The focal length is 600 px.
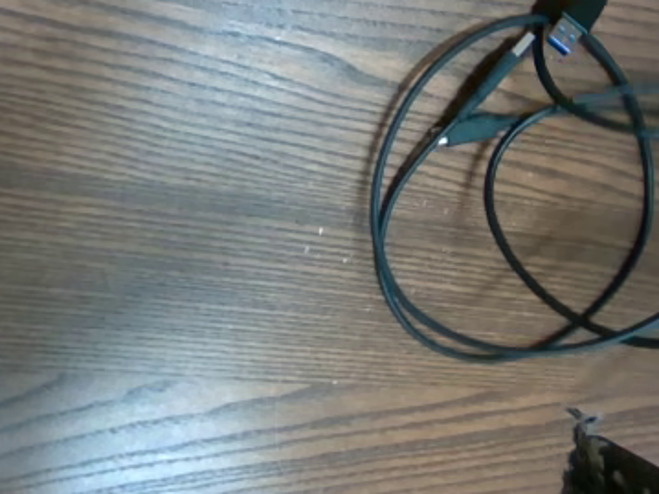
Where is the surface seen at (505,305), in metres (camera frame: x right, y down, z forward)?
(0.093, 0.031, 0.326)

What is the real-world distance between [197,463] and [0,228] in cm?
14.6

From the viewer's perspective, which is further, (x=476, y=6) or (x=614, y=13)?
(x=614, y=13)

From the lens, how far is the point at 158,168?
0.250m

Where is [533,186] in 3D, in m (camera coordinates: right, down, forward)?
(0.103, -0.031, 0.312)

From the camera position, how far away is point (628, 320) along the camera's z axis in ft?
1.168

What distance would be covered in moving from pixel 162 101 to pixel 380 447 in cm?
21.1

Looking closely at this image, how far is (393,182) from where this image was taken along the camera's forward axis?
0.287 m

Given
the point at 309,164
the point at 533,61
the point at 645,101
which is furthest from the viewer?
the point at 645,101

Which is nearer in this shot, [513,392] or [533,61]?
[533,61]

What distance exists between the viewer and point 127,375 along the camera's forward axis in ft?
0.883

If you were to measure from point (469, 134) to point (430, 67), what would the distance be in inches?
1.50

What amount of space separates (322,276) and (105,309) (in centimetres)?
10.1

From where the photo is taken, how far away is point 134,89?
0.783ft

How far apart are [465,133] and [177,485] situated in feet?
0.733

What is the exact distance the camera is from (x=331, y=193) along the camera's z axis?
0.278 metres

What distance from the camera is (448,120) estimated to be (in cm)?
28.7

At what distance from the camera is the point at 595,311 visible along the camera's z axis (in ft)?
1.137

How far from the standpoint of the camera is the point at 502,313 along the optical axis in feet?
1.072

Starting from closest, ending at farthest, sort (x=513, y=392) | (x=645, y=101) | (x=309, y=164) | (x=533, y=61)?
(x=309, y=164)
(x=533, y=61)
(x=645, y=101)
(x=513, y=392)

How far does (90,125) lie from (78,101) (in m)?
0.010

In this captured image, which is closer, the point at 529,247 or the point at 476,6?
the point at 476,6

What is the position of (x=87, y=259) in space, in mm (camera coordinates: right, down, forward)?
(-105, 6, 250)
